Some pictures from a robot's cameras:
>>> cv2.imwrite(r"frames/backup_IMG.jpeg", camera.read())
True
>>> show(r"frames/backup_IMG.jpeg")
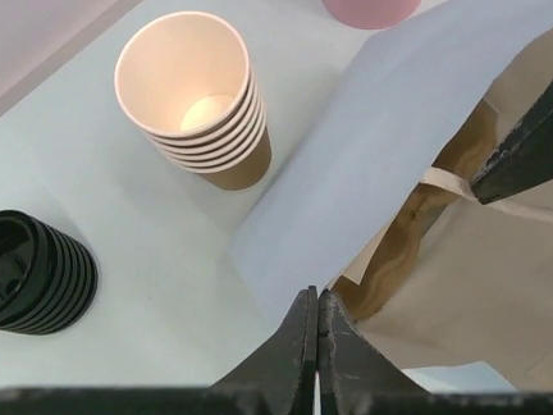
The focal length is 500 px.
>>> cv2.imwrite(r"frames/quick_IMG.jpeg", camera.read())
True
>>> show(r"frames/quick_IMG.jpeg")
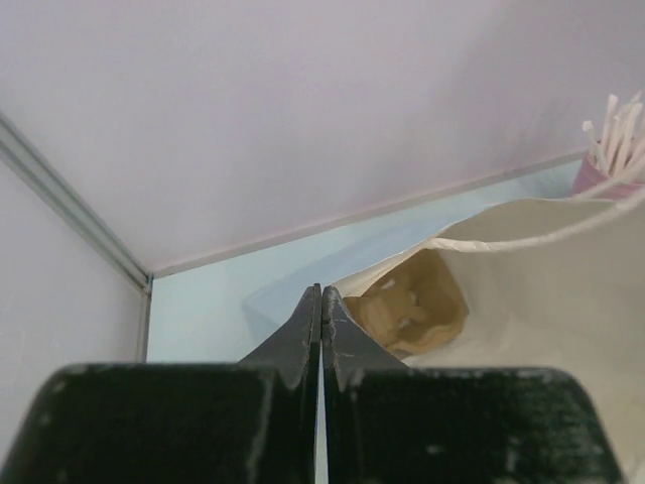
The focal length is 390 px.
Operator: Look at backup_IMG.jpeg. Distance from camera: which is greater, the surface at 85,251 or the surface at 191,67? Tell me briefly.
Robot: The surface at 85,251 is more distant.
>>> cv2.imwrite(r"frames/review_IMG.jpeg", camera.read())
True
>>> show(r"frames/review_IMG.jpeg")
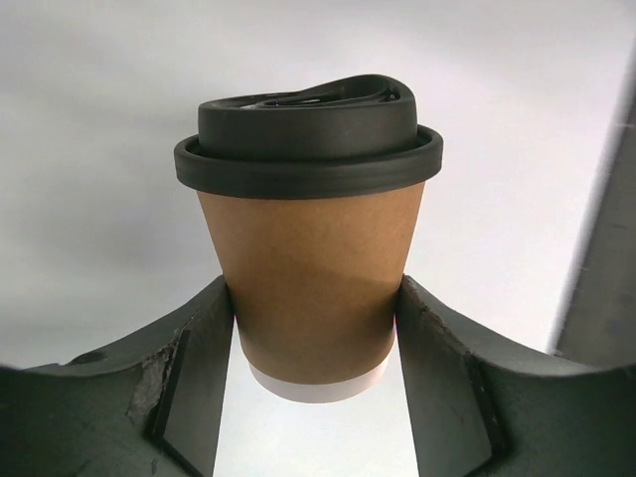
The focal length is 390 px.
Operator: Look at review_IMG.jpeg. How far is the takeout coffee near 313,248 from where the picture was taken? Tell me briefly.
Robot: Looks like 108 mm.
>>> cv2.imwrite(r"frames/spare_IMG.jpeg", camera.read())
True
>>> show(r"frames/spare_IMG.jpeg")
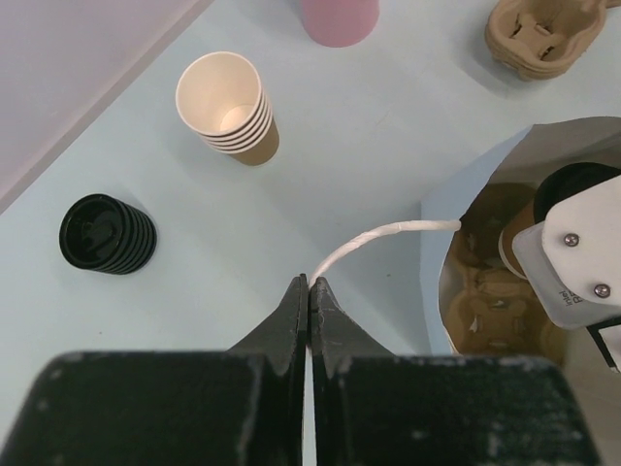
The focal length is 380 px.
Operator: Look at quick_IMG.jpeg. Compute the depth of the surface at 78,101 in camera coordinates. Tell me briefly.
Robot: 520 mm or so.
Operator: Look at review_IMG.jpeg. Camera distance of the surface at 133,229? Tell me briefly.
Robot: The depth is 214 mm.
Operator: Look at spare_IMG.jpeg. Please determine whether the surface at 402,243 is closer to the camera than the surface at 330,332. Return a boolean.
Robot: false
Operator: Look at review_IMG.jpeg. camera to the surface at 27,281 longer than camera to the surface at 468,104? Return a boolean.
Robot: false
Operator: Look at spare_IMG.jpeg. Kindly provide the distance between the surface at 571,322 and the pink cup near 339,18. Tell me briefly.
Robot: ~439 mm
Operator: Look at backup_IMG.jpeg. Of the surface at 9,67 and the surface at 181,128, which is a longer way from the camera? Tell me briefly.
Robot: The surface at 9,67 lies farther out.
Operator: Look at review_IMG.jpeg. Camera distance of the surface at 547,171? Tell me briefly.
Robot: Looks like 313 mm.
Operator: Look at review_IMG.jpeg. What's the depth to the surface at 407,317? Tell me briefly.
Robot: It's 129 mm away.
